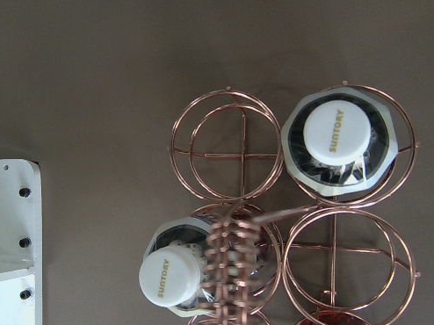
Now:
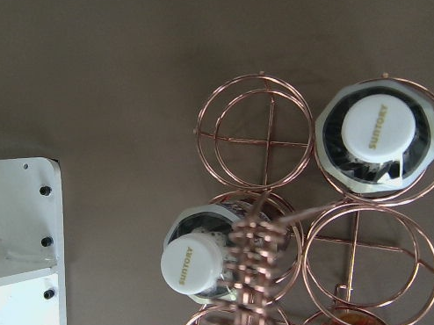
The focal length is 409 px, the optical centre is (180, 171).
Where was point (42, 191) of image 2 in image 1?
[21, 193]
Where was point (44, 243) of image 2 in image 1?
[22, 244]
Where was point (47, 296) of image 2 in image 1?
[23, 296]
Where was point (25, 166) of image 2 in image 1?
[6, 167]
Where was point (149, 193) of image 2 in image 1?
[127, 198]
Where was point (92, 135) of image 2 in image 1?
[73, 139]
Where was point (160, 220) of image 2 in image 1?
[137, 224]
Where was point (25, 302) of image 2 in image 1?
[1, 302]
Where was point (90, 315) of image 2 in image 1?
[65, 316]
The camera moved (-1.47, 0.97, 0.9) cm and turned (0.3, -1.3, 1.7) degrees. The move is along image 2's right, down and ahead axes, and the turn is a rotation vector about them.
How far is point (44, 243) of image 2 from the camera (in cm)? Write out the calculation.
In image 1: (22, 244)
Lens distortion: small
Without the rotation = (22, 244) rotated by (-0.3, 1.3, -1.7) degrees = (35, 250)
Disparity in x = 35 - 44 = -9 px, too small to triangulate
Estimated depth ≈ 50.4 cm
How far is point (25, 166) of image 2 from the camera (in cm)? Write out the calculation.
In image 1: (6, 167)
Lens distortion: small
Without the rotation = (6, 167) rotated by (-0.3, 1.3, -1.7) degrees = (17, 174)
Disparity in x = 17 - 25 = -8 px, too small to triangulate
Estimated depth ≈ 51.2 cm
